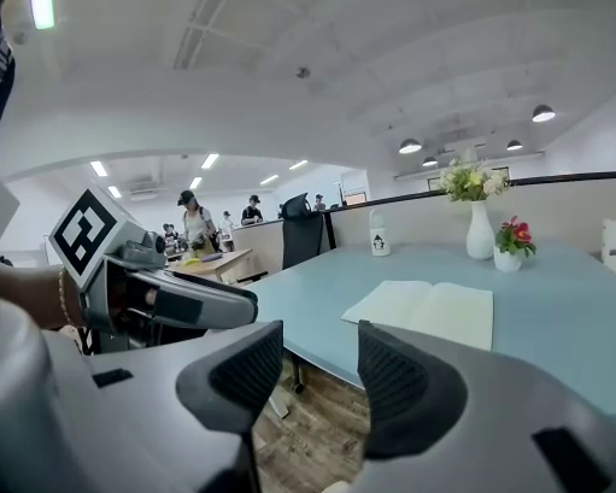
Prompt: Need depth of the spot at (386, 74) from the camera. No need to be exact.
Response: approx. 2.4 m

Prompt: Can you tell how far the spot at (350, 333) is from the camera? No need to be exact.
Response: approx. 0.3 m

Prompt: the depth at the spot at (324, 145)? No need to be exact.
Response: approx. 3.4 m

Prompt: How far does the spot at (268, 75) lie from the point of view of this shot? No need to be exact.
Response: approx. 2.3 m

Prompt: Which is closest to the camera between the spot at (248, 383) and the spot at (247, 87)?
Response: the spot at (248, 383)

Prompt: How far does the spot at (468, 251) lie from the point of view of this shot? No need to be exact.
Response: approx. 0.5 m

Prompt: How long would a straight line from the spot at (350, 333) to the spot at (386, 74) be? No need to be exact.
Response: approx. 4.2 m

